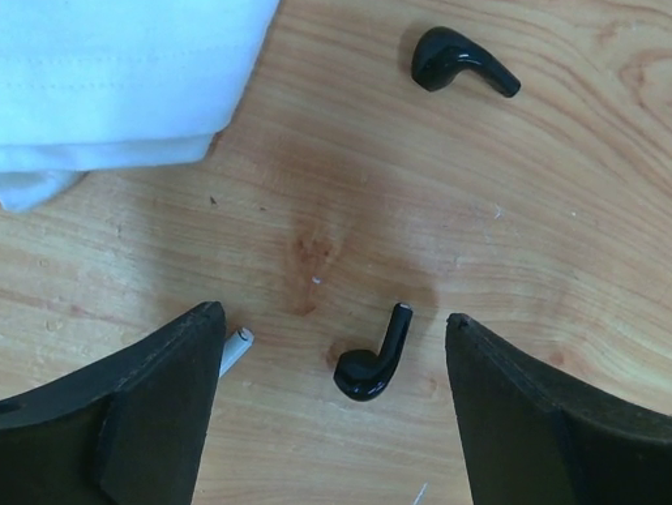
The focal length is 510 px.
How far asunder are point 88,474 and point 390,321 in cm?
10.0

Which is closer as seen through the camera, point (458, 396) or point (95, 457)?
point (95, 457)

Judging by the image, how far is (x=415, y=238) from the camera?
15.5cm

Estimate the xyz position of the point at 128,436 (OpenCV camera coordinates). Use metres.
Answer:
(-0.035, 0.031, 0.084)

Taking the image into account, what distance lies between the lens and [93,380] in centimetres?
8.8

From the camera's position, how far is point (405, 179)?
15.1cm

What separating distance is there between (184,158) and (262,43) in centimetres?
3.8

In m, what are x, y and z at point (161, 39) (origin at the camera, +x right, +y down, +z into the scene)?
(-0.041, -0.050, 0.119)

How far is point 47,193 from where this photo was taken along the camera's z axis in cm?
12.7

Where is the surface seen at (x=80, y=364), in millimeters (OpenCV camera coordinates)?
(-76, 33, 149)

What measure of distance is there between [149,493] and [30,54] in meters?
0.10

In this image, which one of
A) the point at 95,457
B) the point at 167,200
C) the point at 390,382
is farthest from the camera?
the point at 390,382

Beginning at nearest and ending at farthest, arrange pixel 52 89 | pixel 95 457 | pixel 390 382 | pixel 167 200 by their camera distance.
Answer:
pixel 95 457 → pixel 52 89 → pixel 167 200 → pixel 390 382

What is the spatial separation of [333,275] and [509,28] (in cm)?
8.7

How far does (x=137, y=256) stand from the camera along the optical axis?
14.4 cm

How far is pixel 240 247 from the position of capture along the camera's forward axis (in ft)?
0.49

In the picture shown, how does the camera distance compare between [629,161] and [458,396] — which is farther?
[629,161]

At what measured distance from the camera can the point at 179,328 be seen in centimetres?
12.1

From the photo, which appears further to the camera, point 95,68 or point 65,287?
point 65,287

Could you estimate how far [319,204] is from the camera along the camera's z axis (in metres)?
0.15

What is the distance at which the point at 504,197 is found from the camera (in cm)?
15.6

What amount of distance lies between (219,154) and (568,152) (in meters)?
0.10

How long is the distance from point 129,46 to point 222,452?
122 mm
